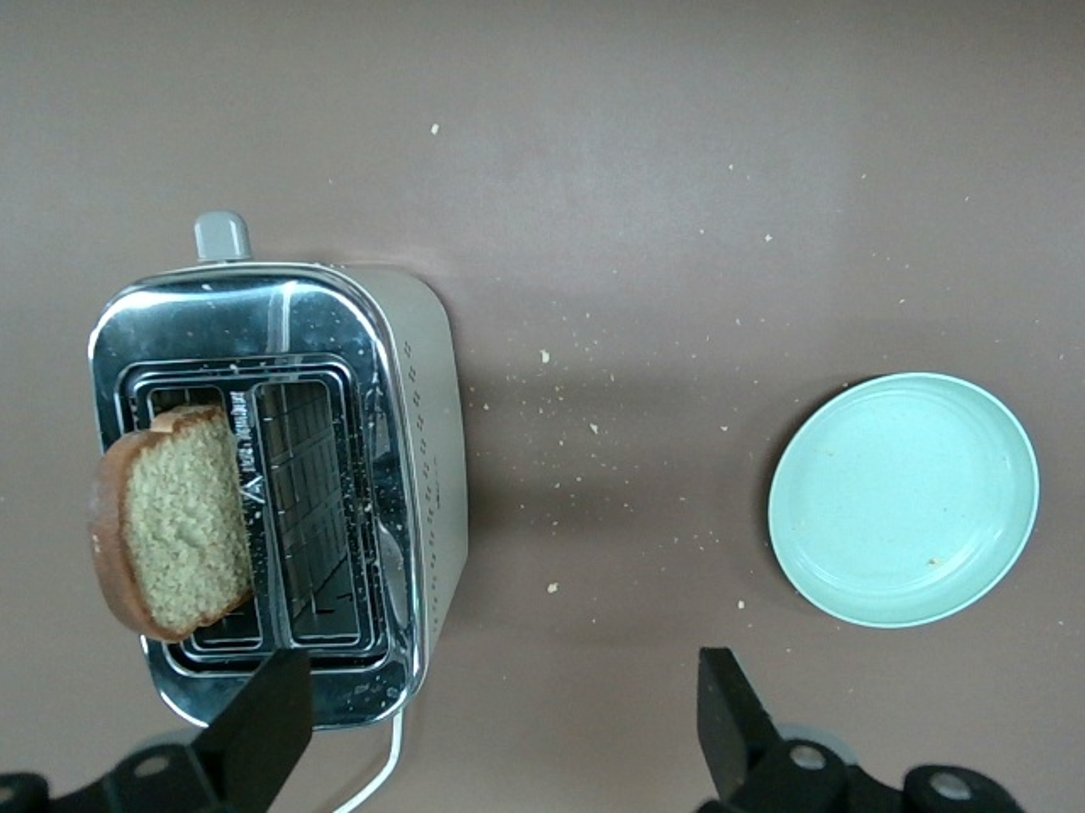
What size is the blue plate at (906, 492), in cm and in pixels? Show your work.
Physical size ≈ 19.9 cm
Opposite edges: (770, 499), (1038, 499)
Size in the image = 1038 - 770 = 268 px
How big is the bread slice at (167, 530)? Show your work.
Physical size ≈ 10.4 cm
Opposite edges: (153, 421), (182, 639)
Size in the image = sqrt((182 - 153)^2 + (639 - 421)^2) = 220 px
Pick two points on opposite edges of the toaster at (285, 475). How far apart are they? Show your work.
Physical size ≈ 24.1 cm
Opposite edges: (259, 262), (317, 728)
Size in the image = sqrt((317 - 259)^2 + (728 - 262)^2) = 470 px
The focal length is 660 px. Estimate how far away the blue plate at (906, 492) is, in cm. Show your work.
Depth = focal length * physical size / size in the image = 660 * 19.9 / 268 = 49.0 cm
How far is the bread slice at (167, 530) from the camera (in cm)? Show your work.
Depth = focal length * physical size / size in the image = 660 * 10.4 / 220 = 31.2 cm
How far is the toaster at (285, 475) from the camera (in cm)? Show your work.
Depth = focal length * physical size / size in the image = 660 * 24.1 / 470 = 33.8 cm
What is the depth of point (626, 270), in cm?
47.7
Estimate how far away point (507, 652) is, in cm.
54.0
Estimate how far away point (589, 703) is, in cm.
54.8
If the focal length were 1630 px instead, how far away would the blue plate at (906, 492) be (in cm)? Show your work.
Depth = focal length * physical size / size in the image = 1630 * 19.9 / 268 = 121.0 cm
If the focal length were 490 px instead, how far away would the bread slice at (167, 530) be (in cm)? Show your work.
Depth = focal length * physical size / size in the image = 490 * 10.4 / 220 = 23.2 cm
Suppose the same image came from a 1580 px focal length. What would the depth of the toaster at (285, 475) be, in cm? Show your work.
Depth = focal length * physical size / size in the image = 1580 * 24.1 / 470 = 81.0 cm
